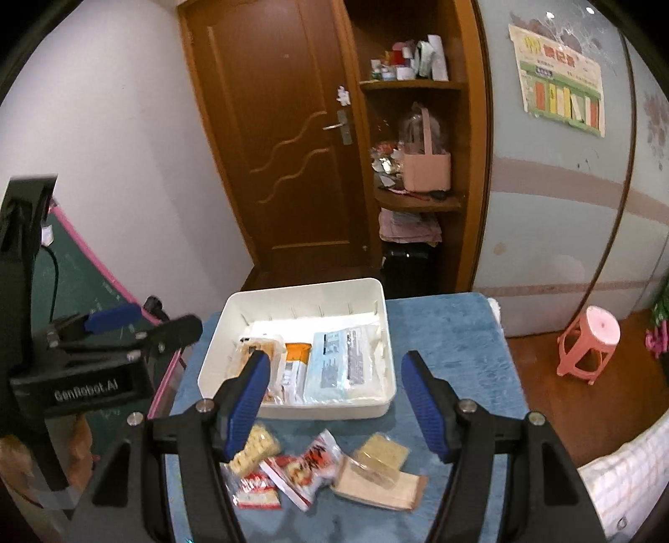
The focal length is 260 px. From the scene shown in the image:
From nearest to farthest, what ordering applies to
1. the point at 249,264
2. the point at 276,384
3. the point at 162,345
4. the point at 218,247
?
the point at 162,345 → the point at 276,384 → the point at 218,247 → the point at 249,264

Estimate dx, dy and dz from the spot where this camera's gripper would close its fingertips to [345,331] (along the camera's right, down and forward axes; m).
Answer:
(0.017, 0.042, 0.319)

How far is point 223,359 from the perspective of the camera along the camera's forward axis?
1.430 ft

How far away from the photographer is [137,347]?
0.289 feet

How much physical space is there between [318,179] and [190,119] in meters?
0.834

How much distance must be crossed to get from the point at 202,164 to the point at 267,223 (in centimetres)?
58.0

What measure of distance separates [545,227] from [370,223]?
3.238ft

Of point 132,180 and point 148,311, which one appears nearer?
point 148,311

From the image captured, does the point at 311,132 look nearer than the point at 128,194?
No

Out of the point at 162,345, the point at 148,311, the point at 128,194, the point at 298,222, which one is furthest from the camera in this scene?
the point at 298,222

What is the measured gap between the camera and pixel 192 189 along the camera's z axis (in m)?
1.126

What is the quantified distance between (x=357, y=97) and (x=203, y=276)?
1.220 m

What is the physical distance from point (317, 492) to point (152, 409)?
1.895 ft

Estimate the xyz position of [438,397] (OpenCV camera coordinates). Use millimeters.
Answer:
(38, 40, 81)

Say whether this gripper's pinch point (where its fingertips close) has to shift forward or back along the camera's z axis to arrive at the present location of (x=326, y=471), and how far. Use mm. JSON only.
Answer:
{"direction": "forward", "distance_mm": 142}

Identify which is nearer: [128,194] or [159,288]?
[128,194]

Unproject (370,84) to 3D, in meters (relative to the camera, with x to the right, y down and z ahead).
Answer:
(0.102, -0.588, 0.563)

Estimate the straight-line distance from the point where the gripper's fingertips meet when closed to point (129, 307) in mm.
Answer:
186

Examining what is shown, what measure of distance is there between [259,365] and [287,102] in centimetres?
138.2

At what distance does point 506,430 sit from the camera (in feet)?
0.209

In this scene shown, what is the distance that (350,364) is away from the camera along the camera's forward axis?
40.3 cm

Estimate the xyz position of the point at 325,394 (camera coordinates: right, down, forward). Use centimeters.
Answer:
(-1.5, 17.1, 38.2)

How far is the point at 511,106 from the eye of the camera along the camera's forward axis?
0.446 m

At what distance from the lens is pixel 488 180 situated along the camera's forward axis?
62.0 cm

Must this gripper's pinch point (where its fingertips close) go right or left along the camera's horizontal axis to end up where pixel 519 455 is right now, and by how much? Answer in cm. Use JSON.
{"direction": "right", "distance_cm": 6.1}

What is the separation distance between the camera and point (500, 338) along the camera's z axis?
0.410 m

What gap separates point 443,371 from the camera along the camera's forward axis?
0.393 meters
